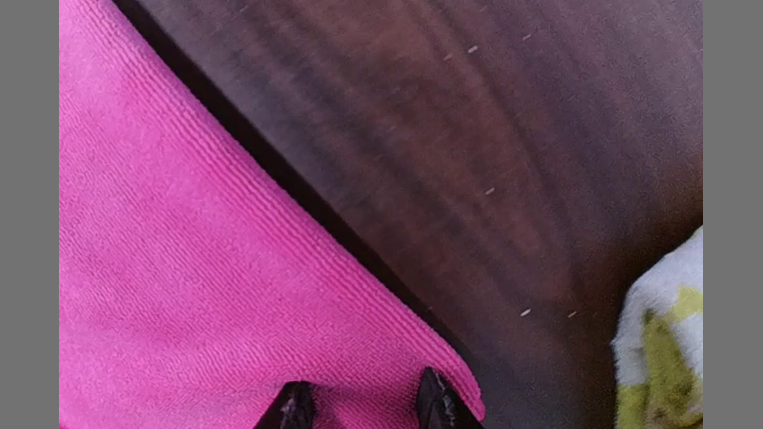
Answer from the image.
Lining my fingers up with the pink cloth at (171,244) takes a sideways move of 0.051 metres left.
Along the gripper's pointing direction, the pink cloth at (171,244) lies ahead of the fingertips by 0.012 metres.
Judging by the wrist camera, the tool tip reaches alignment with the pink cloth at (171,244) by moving up.
